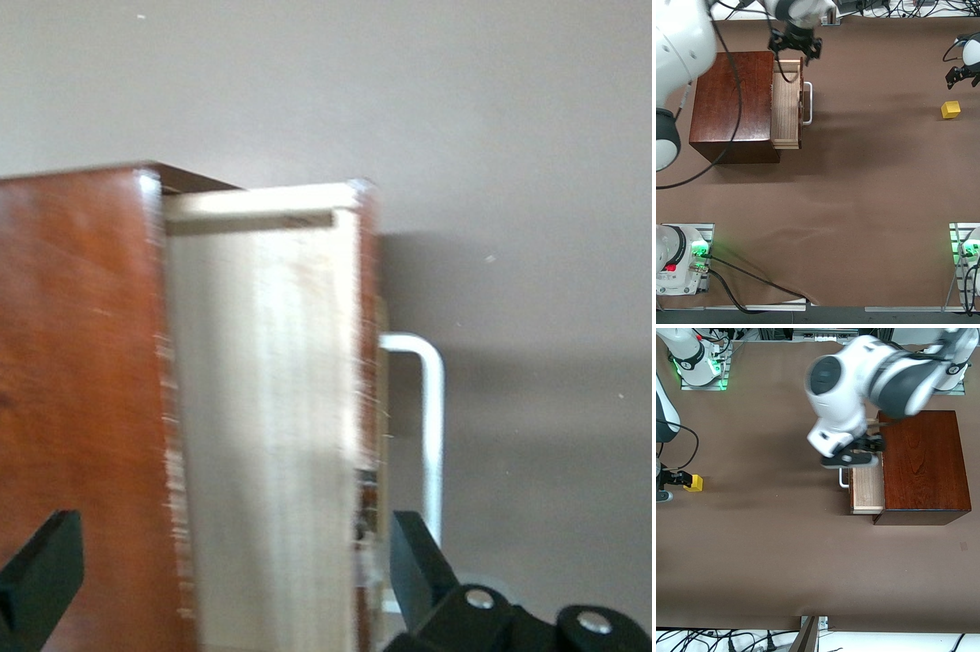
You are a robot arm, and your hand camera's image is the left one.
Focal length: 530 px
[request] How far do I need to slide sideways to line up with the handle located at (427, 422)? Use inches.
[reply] 5.6 in right.
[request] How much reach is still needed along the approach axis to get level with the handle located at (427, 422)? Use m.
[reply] Approx. 0.267 m.
